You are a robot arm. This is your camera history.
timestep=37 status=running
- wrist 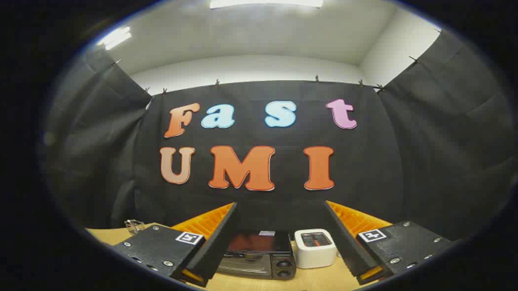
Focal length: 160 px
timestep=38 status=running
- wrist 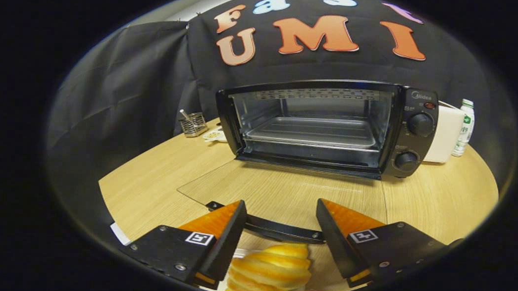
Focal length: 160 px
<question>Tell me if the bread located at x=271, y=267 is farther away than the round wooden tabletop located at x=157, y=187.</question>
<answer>Nope</answer>
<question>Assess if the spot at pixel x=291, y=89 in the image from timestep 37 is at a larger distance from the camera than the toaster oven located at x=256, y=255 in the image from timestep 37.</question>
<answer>Yep</answer>
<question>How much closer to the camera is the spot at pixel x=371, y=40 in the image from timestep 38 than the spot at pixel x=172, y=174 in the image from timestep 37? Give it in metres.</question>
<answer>0.546 m</answer>
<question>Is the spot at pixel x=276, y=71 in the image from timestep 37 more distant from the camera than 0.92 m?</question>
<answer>Yep</answer>
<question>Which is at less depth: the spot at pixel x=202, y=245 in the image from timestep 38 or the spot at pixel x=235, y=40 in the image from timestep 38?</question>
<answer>The spot at pixel x=202, y=245 in the image from timestep 38</answer>
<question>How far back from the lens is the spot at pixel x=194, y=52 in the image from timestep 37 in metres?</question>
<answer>1.760 m</answer>
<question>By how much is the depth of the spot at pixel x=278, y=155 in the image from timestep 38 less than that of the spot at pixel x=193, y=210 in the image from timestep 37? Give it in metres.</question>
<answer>0.573 m</answer>
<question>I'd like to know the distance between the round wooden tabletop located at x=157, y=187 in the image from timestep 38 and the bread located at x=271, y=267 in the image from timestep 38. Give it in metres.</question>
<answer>0.351 m</answer>
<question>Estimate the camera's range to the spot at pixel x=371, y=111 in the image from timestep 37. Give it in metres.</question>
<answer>0.918 m</answer>
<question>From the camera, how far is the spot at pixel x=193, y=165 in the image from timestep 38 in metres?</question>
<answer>0.415 m</answer>
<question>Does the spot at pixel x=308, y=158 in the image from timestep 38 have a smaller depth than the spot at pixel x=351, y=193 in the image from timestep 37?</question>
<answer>Yep</answer>
